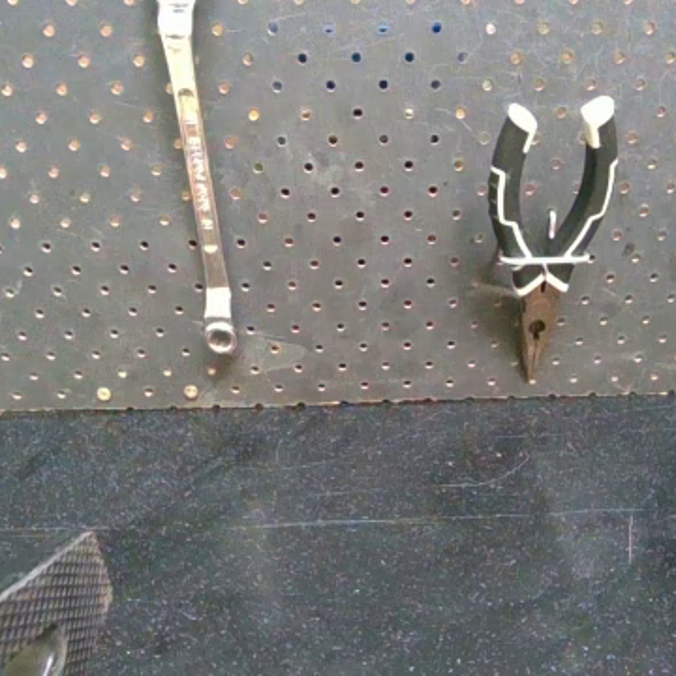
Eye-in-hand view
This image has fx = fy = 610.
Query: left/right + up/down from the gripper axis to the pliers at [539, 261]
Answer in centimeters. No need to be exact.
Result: 6 centimeters to the right; 3 centimeters down
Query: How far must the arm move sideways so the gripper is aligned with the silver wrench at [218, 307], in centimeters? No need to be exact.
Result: 10 centimeters to the left
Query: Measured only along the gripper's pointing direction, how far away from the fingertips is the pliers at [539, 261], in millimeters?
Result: 225 millimeters
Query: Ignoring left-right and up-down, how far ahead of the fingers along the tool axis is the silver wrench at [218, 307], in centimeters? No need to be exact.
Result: 22 centimeters
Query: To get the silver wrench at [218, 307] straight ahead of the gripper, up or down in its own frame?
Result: down
